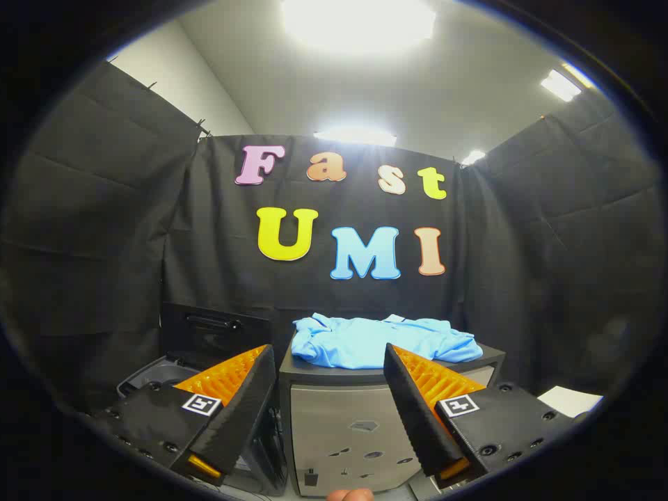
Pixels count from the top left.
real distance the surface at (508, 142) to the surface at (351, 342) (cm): 131
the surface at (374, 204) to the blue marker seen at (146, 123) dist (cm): not in the image
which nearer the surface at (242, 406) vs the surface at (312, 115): surface at (242, 406)
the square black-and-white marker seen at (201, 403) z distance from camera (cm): 6
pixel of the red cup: no red cup in view
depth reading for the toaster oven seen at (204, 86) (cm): no toaster oven visible
